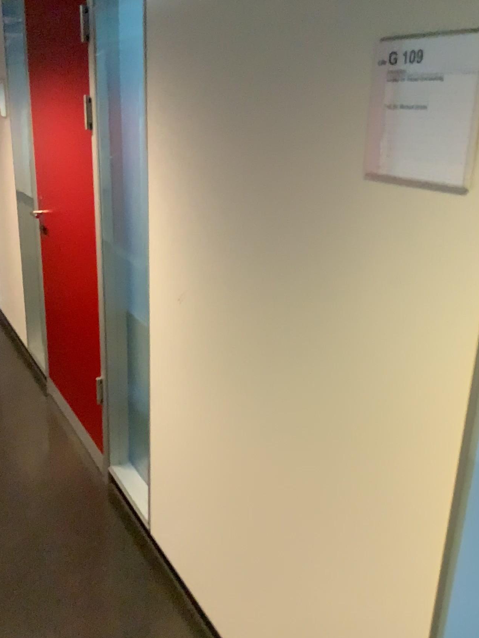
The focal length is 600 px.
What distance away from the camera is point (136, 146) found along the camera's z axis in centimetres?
219

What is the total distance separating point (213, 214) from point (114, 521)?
1480 millimetres

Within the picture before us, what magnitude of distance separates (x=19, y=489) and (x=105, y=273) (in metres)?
1.00

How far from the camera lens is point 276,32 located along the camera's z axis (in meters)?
1.19

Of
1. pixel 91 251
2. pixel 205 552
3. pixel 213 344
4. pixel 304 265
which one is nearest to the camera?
pixel 304 265

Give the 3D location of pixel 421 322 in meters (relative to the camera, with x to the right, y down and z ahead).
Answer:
(0.29, 0.01, 0.97)

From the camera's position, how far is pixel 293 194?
1217mm

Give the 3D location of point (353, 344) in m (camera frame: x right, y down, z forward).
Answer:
(0.21, 0.05, 1.13)

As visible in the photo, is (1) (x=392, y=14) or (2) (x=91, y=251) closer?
(1) (x=392, y=14)

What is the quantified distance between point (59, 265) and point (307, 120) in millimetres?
1889

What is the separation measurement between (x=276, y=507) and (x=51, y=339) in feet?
6.33

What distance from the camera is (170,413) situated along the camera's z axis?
1950mm

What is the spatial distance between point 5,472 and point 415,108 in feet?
8.02

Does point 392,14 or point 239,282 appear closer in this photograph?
point 392,14

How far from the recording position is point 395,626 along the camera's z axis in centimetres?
113

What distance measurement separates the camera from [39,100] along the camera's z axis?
2.89 m

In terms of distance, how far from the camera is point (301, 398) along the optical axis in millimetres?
1297

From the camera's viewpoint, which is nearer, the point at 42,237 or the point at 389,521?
the point at 389,521

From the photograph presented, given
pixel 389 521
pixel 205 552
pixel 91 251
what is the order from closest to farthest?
pixel 389 521
pixel 205 552
pixel 91 251

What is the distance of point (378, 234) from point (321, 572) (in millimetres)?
759

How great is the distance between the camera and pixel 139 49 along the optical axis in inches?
79.6

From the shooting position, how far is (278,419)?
1388mm

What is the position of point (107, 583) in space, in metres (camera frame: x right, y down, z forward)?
(-0.45, 0.92, 2.13)
